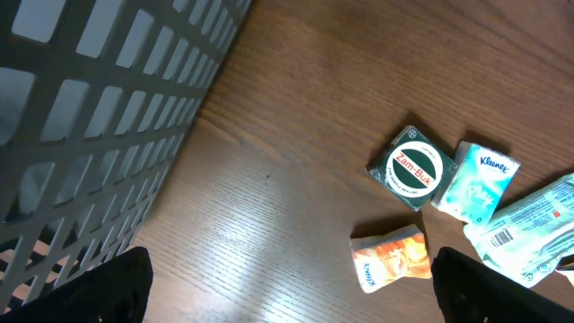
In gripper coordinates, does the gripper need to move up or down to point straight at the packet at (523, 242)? down
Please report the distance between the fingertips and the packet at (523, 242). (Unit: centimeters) 30 centimeters
